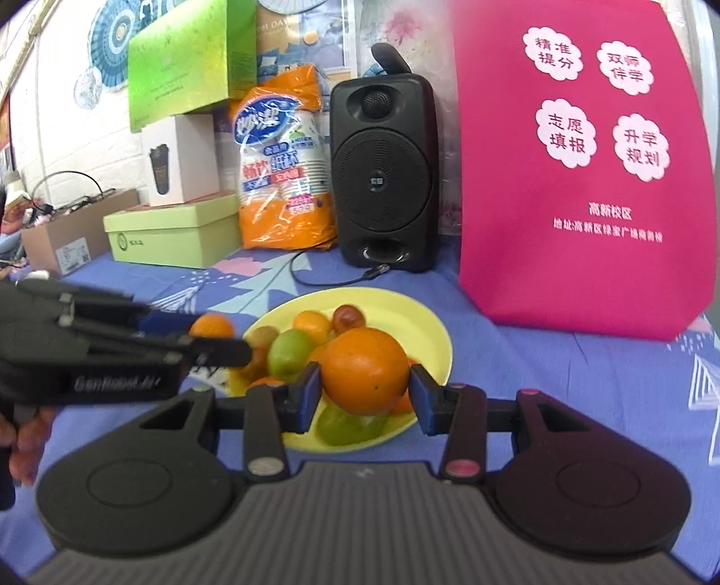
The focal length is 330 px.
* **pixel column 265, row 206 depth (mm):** 453
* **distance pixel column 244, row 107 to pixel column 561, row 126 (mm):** 413
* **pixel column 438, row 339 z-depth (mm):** 269
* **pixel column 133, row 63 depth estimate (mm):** 411
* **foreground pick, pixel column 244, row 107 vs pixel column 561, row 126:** pixel column 561, row 126
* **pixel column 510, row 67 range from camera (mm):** 252
